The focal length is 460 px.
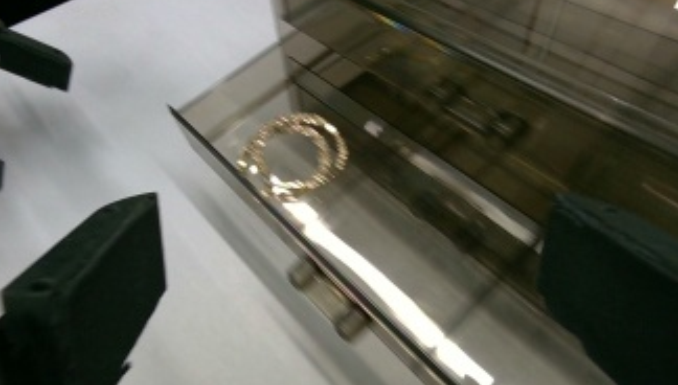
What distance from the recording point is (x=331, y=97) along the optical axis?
22.6 cm

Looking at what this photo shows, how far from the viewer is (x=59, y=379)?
0.198ft

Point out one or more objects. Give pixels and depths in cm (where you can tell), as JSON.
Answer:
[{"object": "bracelet", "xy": [294, 155]}, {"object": "small knob", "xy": [325, 300], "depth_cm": 16.0}]

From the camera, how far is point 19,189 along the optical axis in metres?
0.264

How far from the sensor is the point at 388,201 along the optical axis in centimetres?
24.1

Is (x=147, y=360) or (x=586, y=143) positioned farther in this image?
(x=147, y=360)

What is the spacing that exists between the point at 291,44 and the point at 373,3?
65mm

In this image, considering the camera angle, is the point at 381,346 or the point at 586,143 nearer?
the point at 586,143

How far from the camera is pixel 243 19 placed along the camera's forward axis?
35.5 cm

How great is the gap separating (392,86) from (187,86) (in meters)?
0.180

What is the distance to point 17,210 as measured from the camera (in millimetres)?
254

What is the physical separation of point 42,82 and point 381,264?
0.749 ft

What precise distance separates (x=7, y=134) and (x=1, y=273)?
11.4 cm

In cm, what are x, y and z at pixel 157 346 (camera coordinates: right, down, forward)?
(-8.2, 7.0, 20.2)

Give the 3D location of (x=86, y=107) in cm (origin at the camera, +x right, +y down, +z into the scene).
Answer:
(-17.6, -5.9, 30.4)

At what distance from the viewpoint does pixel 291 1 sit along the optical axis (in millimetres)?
204

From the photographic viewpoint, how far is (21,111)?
307 mm

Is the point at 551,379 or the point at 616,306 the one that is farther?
the point at 551,379
